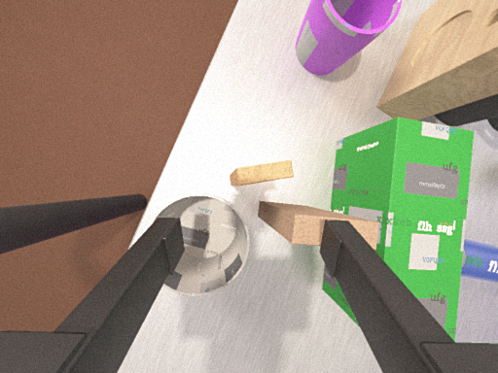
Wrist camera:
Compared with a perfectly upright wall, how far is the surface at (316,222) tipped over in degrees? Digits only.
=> 89
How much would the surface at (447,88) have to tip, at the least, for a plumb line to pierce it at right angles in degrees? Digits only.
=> 90
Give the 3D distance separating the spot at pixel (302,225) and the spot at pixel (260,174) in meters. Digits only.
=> 0.04
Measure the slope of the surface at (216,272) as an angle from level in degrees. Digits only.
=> 87
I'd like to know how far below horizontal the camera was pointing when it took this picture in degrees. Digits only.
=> 81
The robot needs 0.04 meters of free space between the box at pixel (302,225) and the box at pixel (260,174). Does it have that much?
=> No
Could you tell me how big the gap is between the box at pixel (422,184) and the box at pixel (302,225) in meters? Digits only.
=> 0.03
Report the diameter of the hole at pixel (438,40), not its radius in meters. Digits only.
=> 0.05
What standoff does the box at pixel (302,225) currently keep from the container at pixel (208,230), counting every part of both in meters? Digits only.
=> 0.02
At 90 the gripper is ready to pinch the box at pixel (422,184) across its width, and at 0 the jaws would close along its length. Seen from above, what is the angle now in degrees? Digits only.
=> 85
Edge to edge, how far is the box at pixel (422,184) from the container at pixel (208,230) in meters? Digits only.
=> 0.10
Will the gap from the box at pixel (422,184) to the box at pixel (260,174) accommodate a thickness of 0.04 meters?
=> Yes
